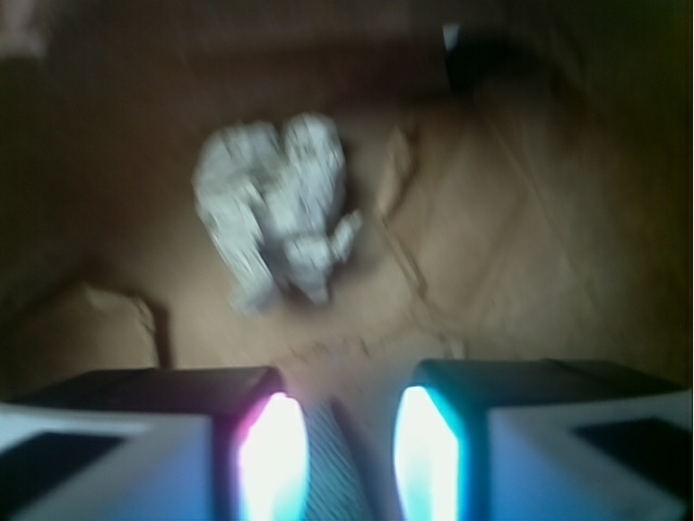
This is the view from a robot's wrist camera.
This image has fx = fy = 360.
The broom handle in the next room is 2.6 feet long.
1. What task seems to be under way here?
The gripper seems to be moving in to pick up a piece of litter.
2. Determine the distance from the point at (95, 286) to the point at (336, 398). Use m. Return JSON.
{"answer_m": 0.11}
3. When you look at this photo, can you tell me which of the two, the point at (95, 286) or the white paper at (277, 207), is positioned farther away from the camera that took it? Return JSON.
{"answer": "point at (95, 286)"}
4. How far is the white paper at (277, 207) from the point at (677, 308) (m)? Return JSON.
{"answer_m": 0.14}
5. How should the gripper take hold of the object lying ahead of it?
Pinch it gently around its middle.
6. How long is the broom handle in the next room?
The broom handle is 2.6 feet long.
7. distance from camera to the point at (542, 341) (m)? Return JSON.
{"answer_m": 0.12}
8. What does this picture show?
A blurry, dim view shows a crumpled whitish wad on a brown, cardboard-like surface, with two gripper fingers at the bottom edge.
